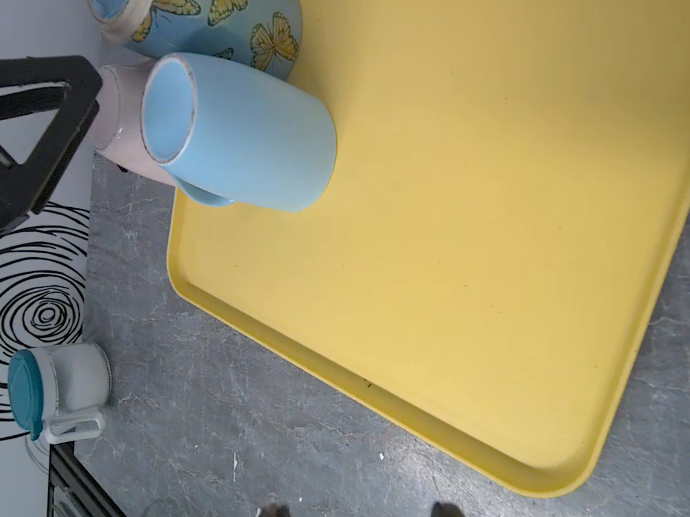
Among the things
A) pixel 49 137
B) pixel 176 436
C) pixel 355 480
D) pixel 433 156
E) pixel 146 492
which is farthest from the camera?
pixel 146 492

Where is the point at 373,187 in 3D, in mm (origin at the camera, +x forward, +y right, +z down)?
(279, 20, -44)

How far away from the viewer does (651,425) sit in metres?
0.18

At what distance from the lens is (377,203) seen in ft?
0.91

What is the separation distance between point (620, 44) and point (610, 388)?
0.15 m

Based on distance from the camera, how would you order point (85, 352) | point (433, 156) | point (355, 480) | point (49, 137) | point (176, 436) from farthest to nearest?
point (85, 352), point (176, 436), point (355, 480), point (433, 156), point (49, 137)

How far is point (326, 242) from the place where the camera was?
303mm

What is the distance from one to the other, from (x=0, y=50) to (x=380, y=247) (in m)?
0.53

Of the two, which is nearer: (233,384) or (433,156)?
(433,156)

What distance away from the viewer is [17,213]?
7.80 inches

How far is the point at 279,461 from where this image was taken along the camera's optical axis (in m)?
0.33

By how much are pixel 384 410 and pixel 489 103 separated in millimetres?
184

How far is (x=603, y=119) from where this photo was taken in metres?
0.20

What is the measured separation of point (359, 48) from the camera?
0.943 feet

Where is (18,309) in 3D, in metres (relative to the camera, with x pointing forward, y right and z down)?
(0.563, -0.437, 0.066)

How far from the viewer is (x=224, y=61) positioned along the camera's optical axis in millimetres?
249

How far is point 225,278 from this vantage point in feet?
1.22

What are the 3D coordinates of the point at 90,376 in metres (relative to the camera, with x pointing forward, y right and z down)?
(0.491, -0.302, 0.133)

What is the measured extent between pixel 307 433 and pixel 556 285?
21.0 centimetres

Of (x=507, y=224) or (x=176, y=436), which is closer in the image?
(x=507, y=224)

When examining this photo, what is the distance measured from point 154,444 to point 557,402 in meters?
0.42

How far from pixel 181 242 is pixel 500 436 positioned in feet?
1.08
